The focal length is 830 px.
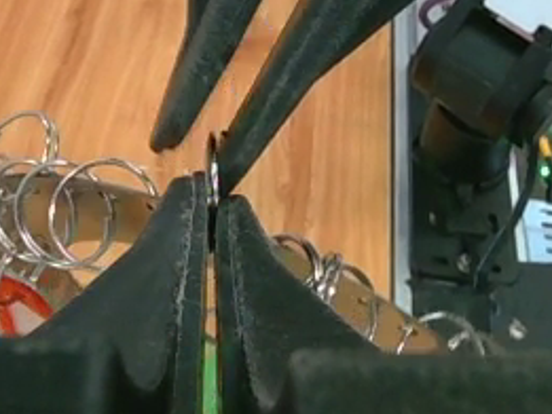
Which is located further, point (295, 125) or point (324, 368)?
point (295, 125)

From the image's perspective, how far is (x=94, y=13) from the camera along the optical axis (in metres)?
0.660

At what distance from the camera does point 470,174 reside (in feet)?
1.896

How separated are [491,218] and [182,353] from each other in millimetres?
528

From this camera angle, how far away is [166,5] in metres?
0.676

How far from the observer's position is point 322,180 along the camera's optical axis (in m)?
0.596

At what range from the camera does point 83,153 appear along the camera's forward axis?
585 mm

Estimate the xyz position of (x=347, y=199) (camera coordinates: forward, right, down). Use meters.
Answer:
(0.590, 0.050, -0.006)

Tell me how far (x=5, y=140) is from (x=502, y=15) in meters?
0.348

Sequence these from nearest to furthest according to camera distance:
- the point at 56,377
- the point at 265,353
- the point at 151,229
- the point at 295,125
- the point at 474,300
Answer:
the point at 56,377, the point at 265,353, the point at 151,229, the point at 474,300, the point at 295,125

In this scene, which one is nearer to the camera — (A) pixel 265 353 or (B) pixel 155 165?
(A) pixel 265 353

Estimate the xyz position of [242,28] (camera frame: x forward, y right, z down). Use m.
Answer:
(0.135, -0.006, -0.030)

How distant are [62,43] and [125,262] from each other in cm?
57.3

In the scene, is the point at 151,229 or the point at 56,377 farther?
the point at 151,229

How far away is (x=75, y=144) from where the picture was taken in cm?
58.9

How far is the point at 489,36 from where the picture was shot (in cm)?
48.8

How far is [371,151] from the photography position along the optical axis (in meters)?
0.615

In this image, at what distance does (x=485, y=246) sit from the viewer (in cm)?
57.1

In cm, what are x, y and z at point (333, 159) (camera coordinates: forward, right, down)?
(60.8, 4.1, -3.6)

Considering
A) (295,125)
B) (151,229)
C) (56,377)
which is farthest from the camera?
(295,125)

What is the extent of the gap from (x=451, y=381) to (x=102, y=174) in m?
0.557

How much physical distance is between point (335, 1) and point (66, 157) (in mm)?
477

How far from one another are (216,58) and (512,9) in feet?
1.262
